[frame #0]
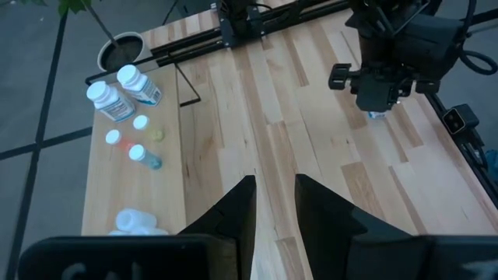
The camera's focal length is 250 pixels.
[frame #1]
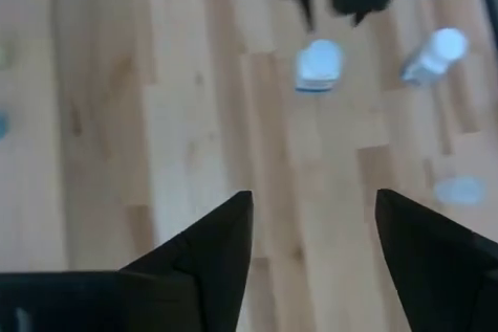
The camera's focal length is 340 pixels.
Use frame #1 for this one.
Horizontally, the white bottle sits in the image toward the right.
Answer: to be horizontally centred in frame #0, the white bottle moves right.
